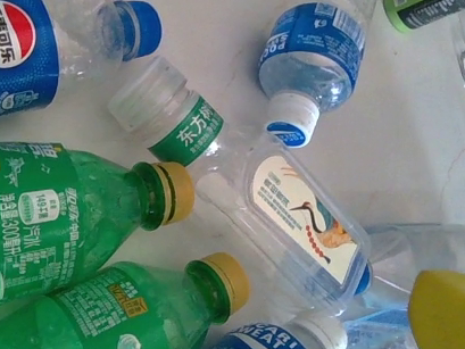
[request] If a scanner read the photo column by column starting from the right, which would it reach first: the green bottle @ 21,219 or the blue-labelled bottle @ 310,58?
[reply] The blue-labelled bottle
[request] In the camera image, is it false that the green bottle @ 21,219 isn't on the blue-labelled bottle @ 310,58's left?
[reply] Yes
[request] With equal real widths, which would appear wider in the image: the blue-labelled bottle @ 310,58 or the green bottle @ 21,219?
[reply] The green bottle
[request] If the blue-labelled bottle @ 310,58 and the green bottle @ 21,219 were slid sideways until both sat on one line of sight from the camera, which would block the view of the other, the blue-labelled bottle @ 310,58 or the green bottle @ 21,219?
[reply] The green bottle
